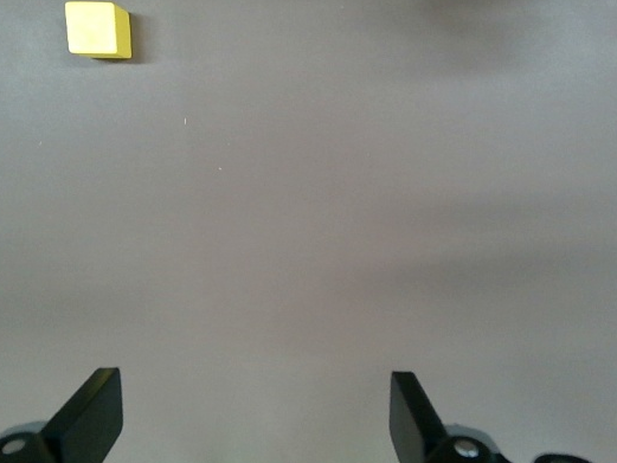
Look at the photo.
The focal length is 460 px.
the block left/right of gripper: left
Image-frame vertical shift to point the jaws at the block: up
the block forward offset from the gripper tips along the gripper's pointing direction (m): 0.325
